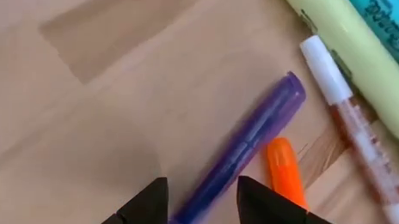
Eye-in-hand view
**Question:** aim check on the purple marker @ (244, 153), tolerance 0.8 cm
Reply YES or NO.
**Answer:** NO

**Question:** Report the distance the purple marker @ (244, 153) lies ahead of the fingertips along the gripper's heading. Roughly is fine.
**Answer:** 1 cm

